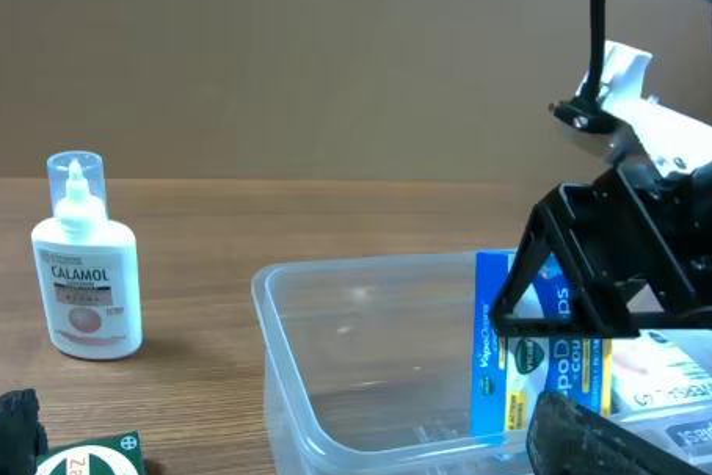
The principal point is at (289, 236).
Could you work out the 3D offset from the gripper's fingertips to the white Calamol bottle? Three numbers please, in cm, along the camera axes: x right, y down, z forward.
(-11.7, -2.9, 19.9)

